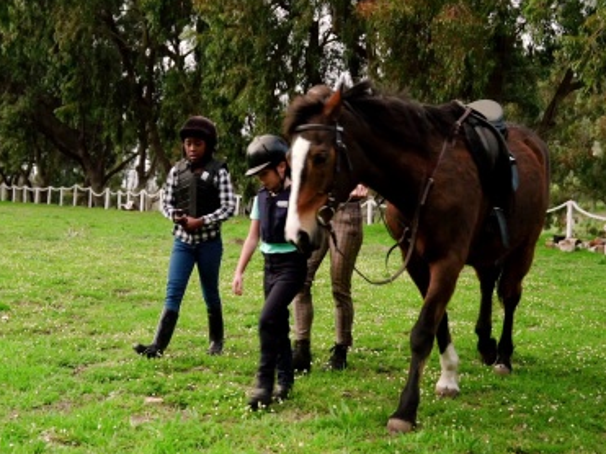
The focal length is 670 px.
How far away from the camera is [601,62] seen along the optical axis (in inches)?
656

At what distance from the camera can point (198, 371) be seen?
21.0 feet

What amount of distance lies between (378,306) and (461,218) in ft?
18.0

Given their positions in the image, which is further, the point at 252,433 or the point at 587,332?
the point at 587,332

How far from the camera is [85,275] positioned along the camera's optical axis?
1212 cm

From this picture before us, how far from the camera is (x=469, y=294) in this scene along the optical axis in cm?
1212

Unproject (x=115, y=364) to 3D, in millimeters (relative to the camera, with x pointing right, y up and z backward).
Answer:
(-1839, -1352, -6438)

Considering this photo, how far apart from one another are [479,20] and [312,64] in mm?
8332

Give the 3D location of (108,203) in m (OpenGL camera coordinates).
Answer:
(-11.95, 1.45, -40.32)

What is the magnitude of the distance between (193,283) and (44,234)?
31.0 feet

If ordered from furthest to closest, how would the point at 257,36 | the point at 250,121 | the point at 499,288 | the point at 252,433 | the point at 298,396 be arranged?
1. the point at 250,121
2. the point at 257,36
3. the point at 499,288
4. the point at 298,396
5. the point at 252,433

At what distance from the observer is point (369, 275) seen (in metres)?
14.0

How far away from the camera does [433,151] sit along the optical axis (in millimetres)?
5403

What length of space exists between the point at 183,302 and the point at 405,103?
5729 mm

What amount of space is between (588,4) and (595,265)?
6.54 meters

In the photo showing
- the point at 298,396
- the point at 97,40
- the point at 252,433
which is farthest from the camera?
the point at 97,40

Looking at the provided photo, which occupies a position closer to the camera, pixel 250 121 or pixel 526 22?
pixel 526 22

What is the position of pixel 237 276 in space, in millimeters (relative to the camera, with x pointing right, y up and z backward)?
(-609, -460, -6181)

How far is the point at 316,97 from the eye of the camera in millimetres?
4940

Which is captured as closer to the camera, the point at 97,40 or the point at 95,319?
the point at 95,319

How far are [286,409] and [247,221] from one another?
77.4 ft

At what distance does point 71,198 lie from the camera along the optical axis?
45368 millimetres

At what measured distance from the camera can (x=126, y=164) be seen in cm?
5458
